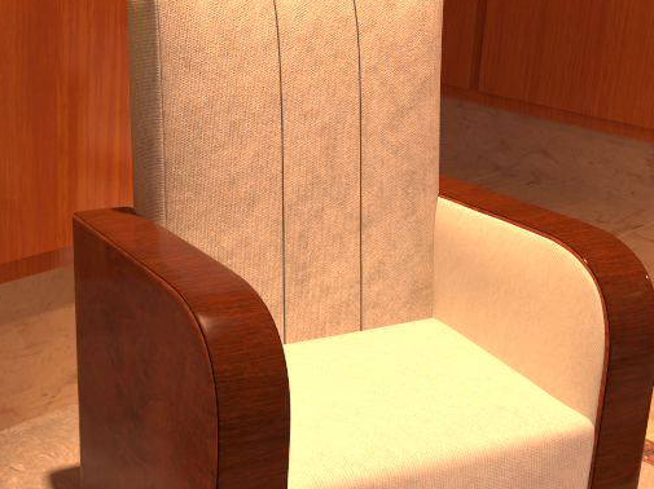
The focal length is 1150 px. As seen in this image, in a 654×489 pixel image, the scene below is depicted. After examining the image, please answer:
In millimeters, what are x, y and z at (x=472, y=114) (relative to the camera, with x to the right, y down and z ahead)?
(551, -497, 4379)

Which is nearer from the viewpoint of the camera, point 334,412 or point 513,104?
point 334,412

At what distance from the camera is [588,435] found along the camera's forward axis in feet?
5.73

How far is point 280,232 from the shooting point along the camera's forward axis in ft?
6.02

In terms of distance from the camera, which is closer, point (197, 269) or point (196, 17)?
point (197, 269)

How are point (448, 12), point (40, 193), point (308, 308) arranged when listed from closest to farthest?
point (308, 308) < point (40, 193) < point (448, 12)

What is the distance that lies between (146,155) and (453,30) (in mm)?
2712

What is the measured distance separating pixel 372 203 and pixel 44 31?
68 centimetres

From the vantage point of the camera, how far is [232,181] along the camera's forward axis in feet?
5.85

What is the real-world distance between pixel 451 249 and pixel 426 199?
0.09m

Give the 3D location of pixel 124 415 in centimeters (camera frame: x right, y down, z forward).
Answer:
(-30, 25, 169)

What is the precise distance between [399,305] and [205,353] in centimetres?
65

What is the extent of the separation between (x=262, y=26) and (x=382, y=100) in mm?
251

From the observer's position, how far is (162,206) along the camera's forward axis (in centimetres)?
177

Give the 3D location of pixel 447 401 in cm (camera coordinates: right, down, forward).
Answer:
(18, 23, 171)

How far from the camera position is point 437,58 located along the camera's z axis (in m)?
1.96

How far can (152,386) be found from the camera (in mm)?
1573

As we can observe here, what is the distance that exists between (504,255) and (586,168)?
7.73 feet

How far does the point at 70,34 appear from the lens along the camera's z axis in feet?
6.88

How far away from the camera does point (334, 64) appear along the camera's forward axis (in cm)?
183

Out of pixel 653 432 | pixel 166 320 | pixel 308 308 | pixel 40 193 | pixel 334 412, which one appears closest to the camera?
pixel 166 320

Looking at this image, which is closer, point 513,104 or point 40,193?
point 40,193

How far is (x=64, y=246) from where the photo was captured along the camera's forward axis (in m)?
2.23
